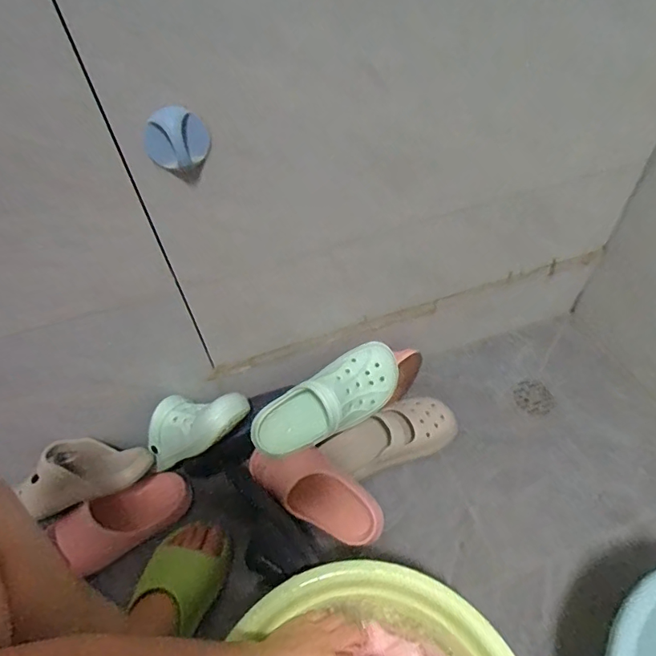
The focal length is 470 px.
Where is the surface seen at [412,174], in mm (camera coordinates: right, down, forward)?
(113, -206, 630)

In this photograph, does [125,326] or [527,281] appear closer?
[125,326]

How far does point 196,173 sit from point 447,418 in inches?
21.59

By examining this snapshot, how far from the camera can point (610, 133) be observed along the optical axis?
651 millimetres

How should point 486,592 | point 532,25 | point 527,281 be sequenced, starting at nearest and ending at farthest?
1. point 532,25
2. point 486,592
3. point 527,281

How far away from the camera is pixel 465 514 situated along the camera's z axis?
751 mm

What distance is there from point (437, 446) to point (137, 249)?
1.812 feet

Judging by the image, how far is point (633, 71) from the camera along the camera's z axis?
584 millimetres

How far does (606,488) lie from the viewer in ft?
2.495

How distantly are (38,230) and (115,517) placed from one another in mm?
465

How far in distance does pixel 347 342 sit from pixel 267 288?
0.198m

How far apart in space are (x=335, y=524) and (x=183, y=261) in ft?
1.438

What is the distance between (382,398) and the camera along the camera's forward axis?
0.751 metres

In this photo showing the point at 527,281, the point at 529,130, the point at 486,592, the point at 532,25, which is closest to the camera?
the point at 532,25

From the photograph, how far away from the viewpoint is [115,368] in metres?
0.692

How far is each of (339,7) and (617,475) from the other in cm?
78.6

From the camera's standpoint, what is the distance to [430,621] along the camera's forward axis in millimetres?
571

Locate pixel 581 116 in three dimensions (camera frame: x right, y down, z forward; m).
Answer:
(0.330, -0.276, 0.614)

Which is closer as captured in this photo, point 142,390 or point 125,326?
point 125,326

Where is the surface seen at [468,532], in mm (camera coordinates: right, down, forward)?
(220, 319, 734)

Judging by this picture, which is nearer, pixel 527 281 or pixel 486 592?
pixel 486 592

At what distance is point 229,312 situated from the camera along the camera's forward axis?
68.5 cm

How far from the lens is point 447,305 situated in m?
0.828
